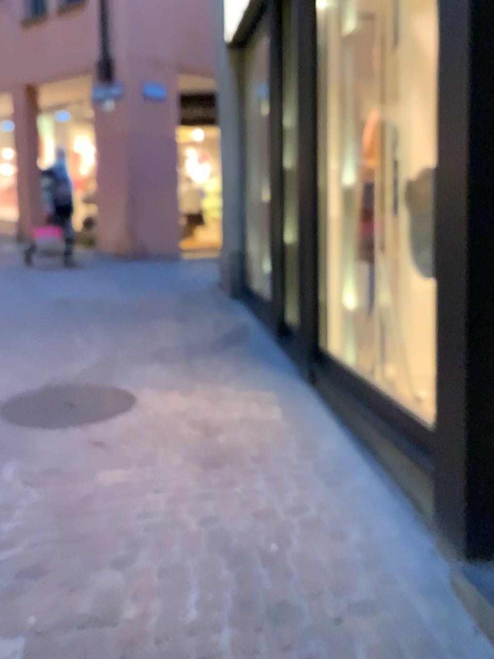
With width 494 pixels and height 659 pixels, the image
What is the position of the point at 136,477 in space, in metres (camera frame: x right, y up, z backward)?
(-0.45, -0.60, -3.23)

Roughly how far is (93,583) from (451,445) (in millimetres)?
1162

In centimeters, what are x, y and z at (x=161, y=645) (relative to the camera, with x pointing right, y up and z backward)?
(-23, -83, -214)

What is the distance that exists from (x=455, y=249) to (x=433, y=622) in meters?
1.03

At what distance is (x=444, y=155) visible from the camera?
2256 mm

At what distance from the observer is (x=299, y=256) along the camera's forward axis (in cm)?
457

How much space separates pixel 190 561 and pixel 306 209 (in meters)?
2.43

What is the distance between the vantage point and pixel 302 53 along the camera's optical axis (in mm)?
4276

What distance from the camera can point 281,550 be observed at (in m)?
2.59

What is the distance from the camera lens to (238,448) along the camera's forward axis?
3527 mm

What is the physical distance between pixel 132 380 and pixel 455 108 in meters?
3.00

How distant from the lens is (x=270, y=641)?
7.01ft

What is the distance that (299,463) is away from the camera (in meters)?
3.34

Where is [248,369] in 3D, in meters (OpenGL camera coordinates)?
(0.01, -0.24, -4.89)

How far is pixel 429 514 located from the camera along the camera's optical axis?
2.68 m

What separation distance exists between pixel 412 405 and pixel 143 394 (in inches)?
67.1

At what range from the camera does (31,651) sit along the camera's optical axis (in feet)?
7.00
